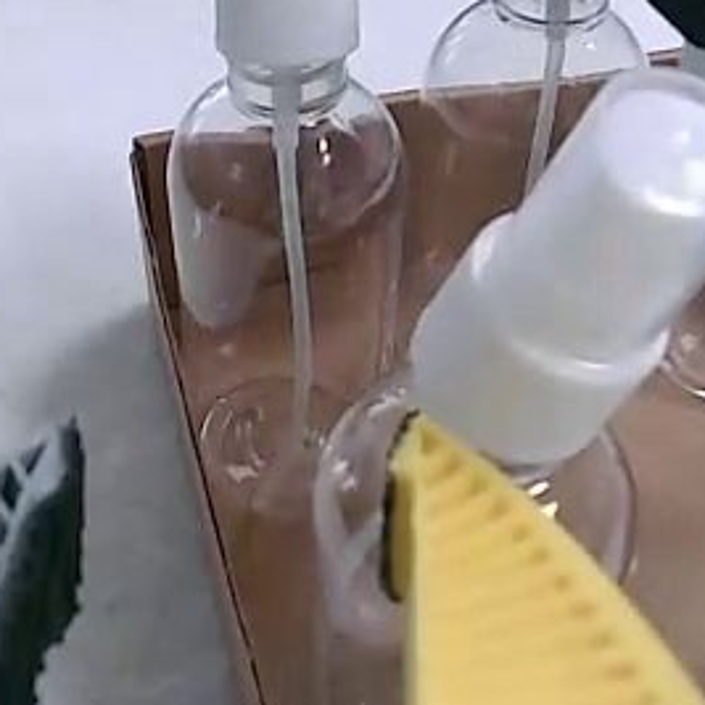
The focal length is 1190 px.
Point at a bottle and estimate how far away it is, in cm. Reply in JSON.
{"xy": [289, 154], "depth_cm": 20.5}
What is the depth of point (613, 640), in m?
0.100
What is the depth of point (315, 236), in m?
0.211
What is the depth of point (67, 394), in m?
0.293
